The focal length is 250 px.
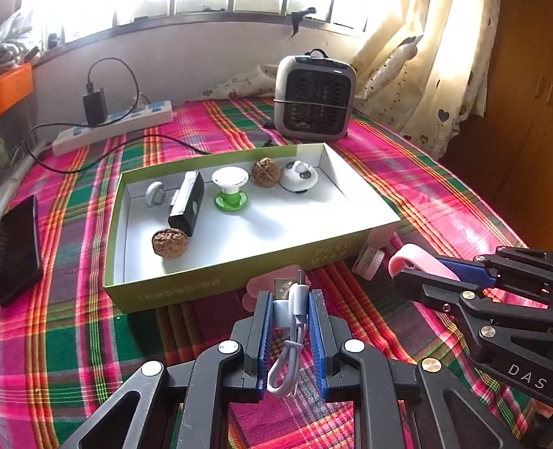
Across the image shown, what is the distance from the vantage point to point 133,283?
136mm

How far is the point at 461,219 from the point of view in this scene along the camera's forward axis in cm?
27.9

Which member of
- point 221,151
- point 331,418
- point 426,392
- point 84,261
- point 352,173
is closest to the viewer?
point 426,392

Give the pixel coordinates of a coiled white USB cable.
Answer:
[289, 323]

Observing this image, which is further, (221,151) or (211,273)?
(221,151)

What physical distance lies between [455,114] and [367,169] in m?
0.74

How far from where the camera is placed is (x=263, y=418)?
0.386 feet

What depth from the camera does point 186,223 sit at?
0.20 m

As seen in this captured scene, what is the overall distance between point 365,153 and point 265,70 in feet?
1.12

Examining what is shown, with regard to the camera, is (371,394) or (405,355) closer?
(371,394)

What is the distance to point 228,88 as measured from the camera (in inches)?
19.93

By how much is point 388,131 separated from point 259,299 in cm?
50.5

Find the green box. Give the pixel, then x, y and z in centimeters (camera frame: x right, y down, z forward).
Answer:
[224, 278], at (-3.5, 3.6, 16.5)

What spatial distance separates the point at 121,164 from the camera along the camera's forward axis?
0.985 feet

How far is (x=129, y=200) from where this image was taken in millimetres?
239

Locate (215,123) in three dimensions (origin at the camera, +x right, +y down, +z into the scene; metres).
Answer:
(-0.108, -0.178, 0.411)

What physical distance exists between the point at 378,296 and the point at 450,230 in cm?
15.8

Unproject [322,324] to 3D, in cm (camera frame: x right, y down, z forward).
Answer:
(1.7, 3.7, 8.8)

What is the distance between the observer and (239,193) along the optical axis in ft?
0.82
